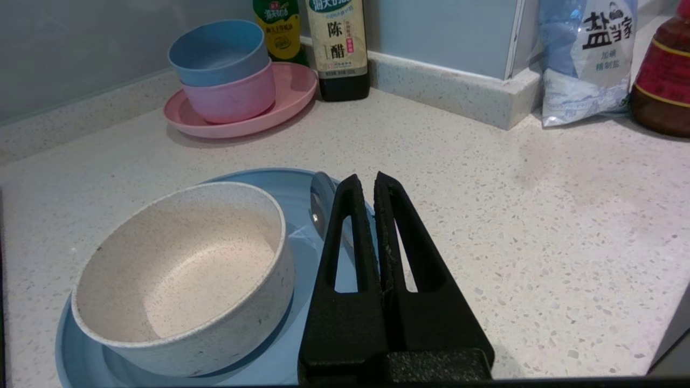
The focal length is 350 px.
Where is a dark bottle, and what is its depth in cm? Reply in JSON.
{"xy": [329, 28], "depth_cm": 39.4}
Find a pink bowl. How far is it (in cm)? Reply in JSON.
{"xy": [228, 103], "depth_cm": 39.7}
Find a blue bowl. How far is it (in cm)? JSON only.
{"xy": [219, 53], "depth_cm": 44.6}
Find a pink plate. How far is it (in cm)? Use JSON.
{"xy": [295, 77], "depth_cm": 49.8}
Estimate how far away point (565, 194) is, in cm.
27.1
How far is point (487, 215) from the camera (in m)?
0.263
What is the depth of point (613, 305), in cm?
19.7
